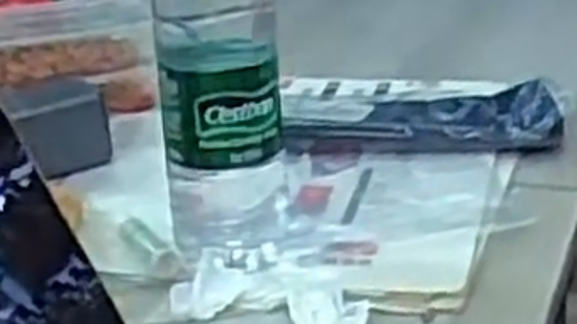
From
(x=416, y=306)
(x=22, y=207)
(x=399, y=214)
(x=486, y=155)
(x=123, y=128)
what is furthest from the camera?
(x=123, y=128)

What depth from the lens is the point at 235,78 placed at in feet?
1.884

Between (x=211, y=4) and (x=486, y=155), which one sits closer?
(x=211, y=4)

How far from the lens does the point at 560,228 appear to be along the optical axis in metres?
0.636

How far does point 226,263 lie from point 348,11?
52.6cm

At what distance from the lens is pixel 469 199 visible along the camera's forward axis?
0.673m

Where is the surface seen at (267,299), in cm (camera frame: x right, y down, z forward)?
(-1.1, 7.0, 58.6)

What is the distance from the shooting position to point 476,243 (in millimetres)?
619

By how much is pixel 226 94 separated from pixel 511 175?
0.717 feet

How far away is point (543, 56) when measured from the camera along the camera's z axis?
1127 millimetres

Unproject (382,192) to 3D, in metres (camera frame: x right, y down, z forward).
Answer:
(0.057, 0.018, 0.688)

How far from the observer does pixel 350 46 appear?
100.7 centimetres

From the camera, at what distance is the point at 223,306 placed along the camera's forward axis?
1.912ft

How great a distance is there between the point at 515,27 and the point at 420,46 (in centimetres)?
13.2

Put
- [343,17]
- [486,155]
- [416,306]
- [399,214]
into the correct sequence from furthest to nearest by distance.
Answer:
[343,17] → [486,155] → [399,214] → [416,306]

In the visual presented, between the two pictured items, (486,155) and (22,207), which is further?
(486,155)

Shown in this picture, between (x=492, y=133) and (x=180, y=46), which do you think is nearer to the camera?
(x=180, y=46)

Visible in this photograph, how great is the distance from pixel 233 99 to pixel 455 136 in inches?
8.18

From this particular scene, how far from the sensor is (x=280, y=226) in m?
0.646

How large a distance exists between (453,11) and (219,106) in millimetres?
641

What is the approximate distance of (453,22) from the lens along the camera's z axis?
1.152 metres

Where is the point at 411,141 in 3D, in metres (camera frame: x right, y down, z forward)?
(0.078, -0.013, 0.727)
